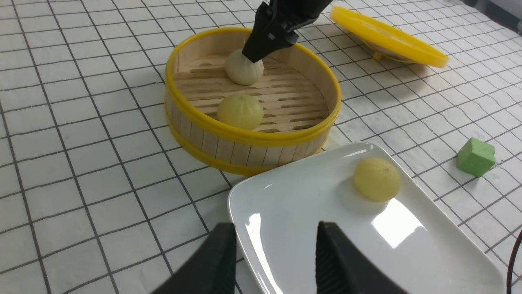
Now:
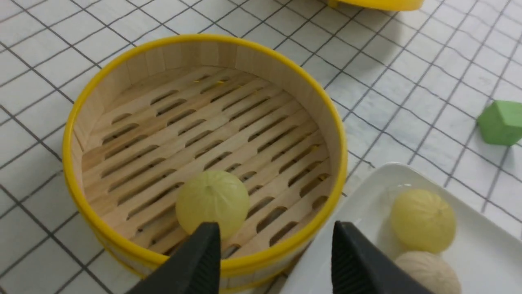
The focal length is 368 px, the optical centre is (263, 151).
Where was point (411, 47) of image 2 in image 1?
[426, 98]
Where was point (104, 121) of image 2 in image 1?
[195, 63]
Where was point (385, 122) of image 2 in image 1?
[382, 131]
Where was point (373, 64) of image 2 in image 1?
[390, 98]
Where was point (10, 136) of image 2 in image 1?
[138, 58]
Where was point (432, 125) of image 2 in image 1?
[418, 145]
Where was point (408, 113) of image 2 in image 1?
[402, 132]
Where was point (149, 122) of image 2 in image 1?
[220, 72]
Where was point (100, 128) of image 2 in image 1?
[192, 61]
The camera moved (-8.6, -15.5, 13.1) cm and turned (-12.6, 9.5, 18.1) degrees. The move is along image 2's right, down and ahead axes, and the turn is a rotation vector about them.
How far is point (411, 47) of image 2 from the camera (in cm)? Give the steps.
In image 1: (426, 98)
Lens distortion: small
With the camera's turn undone = (426, 98) rotated by (12.6, -9.5, -18.1) degrees = (330, -23)
Parallax in x = 330 − 411 = -81 px
Pixels from centre = 330 − 263 = 67 px
Depth = (focal length × move right − pixels from centre × move ahead) / parallax = (368 × (-8.6) − 67 × 13.1) / (-81) = (-3164.8 − 877.7) / (-81) = -4042.5 / (-81) = 49.9 cm
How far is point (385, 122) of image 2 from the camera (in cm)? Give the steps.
In image 1: (382, 131)
Lens distortion: small
With the camera's turn undone = (382, 131) rotated by (12.6, -9.5, -18.1) degrees = (297, 24)
Parallax in y = 24 − 122 = -98 px
Pixels from centre = 24 − 151 = -127 px
Depth = (focal length × move down − pixels from centre × move ahead) / parallax = (368 × (-15.5) − (-127) × 13.1) / (-98) = (-5704 − (-1663.7)) / (-98) = -4040.3 / (-98) = 41.2 cm
